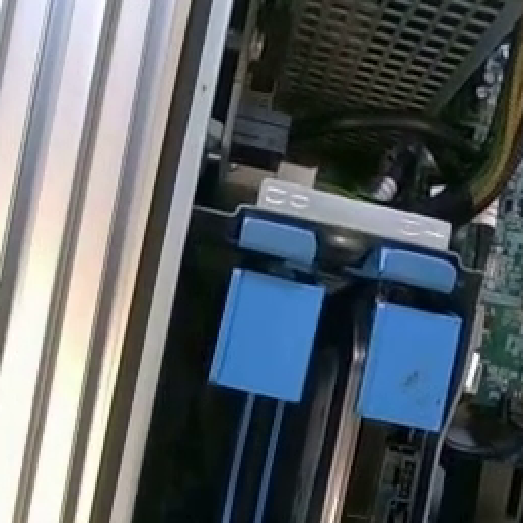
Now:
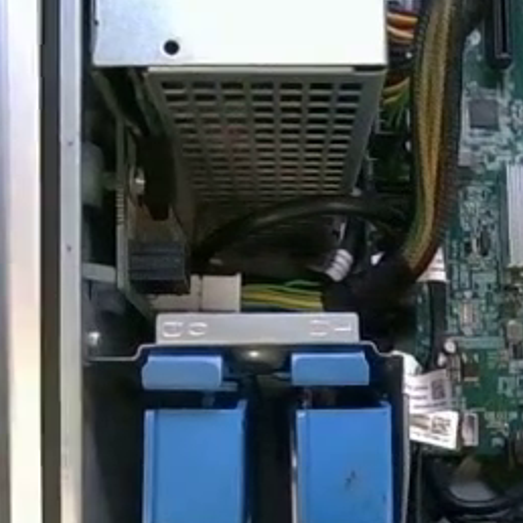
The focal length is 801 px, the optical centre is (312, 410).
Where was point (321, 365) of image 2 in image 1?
[410, 263]
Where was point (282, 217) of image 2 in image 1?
[369, 123]
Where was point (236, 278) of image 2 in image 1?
[312, 171]
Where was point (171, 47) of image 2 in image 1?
out of view
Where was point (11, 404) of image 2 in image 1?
[26, 254]
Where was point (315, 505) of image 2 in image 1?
[373, 395]
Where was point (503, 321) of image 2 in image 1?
out of view
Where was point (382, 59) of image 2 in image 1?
out of view
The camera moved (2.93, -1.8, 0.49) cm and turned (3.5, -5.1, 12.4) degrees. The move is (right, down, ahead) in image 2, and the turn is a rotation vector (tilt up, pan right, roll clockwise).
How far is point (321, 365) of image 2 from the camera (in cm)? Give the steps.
Match in image 1: (410, 263)
Lens distortion: small
Without the rotation = (410, 263) rotated by (-3.5, 5.1, -12.4) degrees = (453, 286)
Shift in x = 453 - 321 = 132 px
Pixels from centre = 453 - 312 = 141 px
Depth = (focal length * move right - pixels from centre * move ahead) / shift = (801 * 2.93 - 141 * 0.49) / 132 = (2346.93 - 69.09) / 132 = 2277.84 / 132 = 17.3 cm
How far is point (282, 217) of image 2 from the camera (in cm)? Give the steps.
Match in image 1: (369, 123)
Lens distortion: small
Without the rotation = (369, 123) rotated by (-3.5, 5.1, -12.4) degrees = (382, 162)
Shift in x = 382 - 282 = 100 px
Pixels from centre = 382 - 312 = 70 px
Depth = (focal length * move right - pixels from centre * move ahead) / shift = (801 * 2.93 - 70 * 0.49) / 100 = (2346.93 - 34.3) / 100 = 2312.63 / 100 = 23.1 cm
